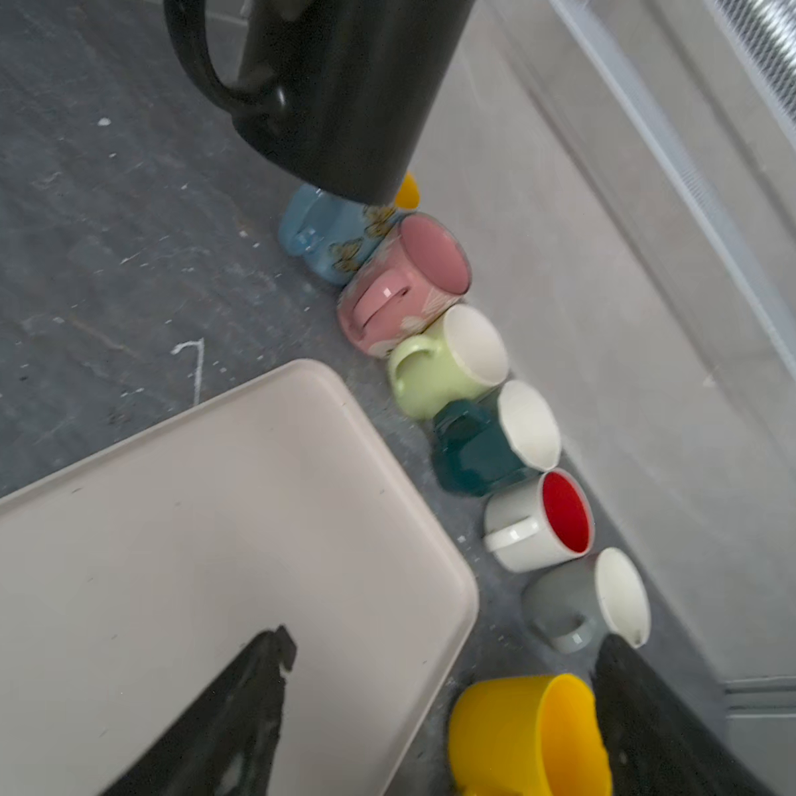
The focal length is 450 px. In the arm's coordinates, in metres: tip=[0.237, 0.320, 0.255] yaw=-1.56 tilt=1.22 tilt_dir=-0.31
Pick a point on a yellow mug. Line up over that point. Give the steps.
Yellow mug: at (525, 739)
Going straight down, the gripper lands at: (141, 713)
Offset right in the picture ~ 0.208 m
Offset up in the picture ~ -0.011 m
Picture right, in the arm's axes = (cos(yaw), sin(yaw)) = (cos(-1.56), sin(-1.56)) = (0.011, -1.000)
Picture up, in the arm's axes = (-sin(yaw), cos(yaw)) = (1.000, 0.011)
Move = offset right * picture right + offset up * picture up = 0.208 * (0.011, -1.000) + (-0.011) * (1.000, 0.011) = (-0.009, -0.208) m
New position = tip + move = (0.237, 0.320) + (-0.009, -0.208) = (0.228, 0.112) m
Distance to move = sqrt((-0.009)**2 + (-0.208)**2) = 0.208 m
Lined up to begin with (within 0.02 m)? 0.208 >= 0.02, so no
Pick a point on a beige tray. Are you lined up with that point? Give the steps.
Beige tray: at (29, 639)
Going straight down, the gripper lands at: (141, 713)
Offset right in the picture ~ -0.061 m
Offset up in the picture ~ 0.028 m
Picture right, in the arm's axes = (cos(yaw), sin(yaw)) = (cos(-1.56), sin(-1.56)) = (0.011, -1.000)
Picture up, in the arm's axes = (-sin(yaw), cos(yaw)) = (1.000, 0.011)
Move = offset right * picture right + offset up * picture up = -0.061 * (0.011, -1.000) + 0.028 * (1.000, 0.011) = (0.027, 0.061) m
New position = tip + move = (0.237, 0.320) + (0.027, 0.061) = (0.264, 0.381) m
Distance to move = sqrt(0.027**2 + 0.061**2) = 0.067 m
Lined up (within 0.02 m)? 0.067 >= 0.02, so no
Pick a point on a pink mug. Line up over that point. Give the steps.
Pink mug: at (414, 277)
Going straight down, the gripper lands at: (141, 713)
Offset right in the picture ~ 0.082 m
Offset up in the picture ~ 0.289 m
Picture right, in the arm's axes = (cos(yaw), sin(yaw)) = (cos(-1.56), sin(-1.56)) = (0.011, -1.000)
Picture up, in the arm's axes = (-sin(yaw), cos(yaw)) = (1.000, 0.011)
Move = offset right * picture right + offset up * picture up = 0.082 * (0.011, -1.000) + 0.289 * (1.000, 0.011) = (0.290, -0.079) m
New position = tip + move = (0.237, 0.320) + (0.290, -0.079) = (0.527, 0.241) m
Distance to move = sqrt(0.290**2 + (-0.079)**2) = 0.301 m
Lined up to begin with (within 0.02 m)? 0.301 >= 0.02, so no
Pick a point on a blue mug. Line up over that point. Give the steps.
Blue mug: at (334, 230)
Going straight down, the gripper lands at: (141, 713)
Offset right in the picture ~ 0.025 m
Offset up in the picture ~ 0.354 m
Picture right, in the arm's axes = (cos(yaw), sin(yaw)) = (cos(-1.56), sin(-1.56)) = (0.011, -1.000)
Picture up, in the arm's axes = (-sin(yaw), cos(yaw)) = (1.000, 0.011)
Move = offset right * picture right + offset up * picture up = 0.025 * (0.011, -1.000) + 0.354 * (1.000, 0.011) = (0.354, -0.021) m
New position = tip + move = (0.237, 0.320) + (0.354, -0.021) = (0.591, 0.299) m
Distance to move = sqrt(0.354**2 + (-0.021)**2) = 0.355 m
Lined up to begin with (within 0.02 m)? 0.355 >= 0.02, so no
